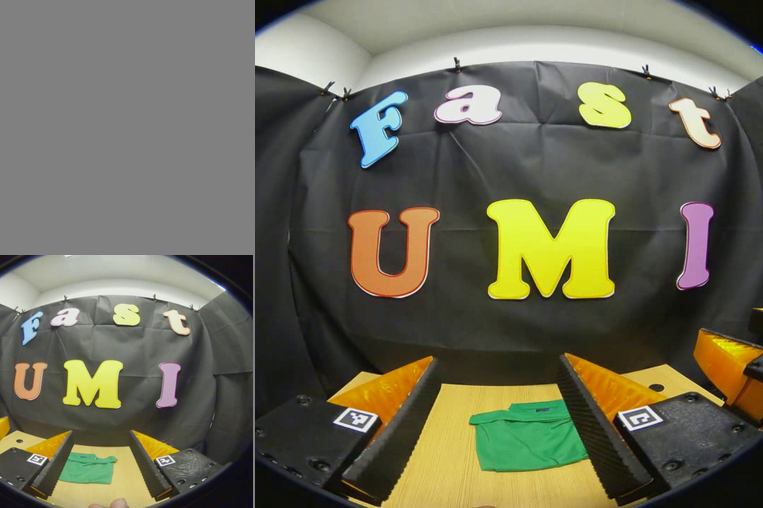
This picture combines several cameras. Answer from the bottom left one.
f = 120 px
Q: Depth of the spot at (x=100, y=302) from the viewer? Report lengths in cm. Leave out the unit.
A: 73.0
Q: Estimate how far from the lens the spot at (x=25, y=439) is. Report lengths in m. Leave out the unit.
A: 0.437
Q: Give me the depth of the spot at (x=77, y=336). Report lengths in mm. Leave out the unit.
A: 652
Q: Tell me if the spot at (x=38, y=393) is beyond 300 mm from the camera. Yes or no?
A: yes
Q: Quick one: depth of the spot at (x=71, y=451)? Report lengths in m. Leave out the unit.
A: 0.519
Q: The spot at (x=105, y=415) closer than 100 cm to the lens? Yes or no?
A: yes
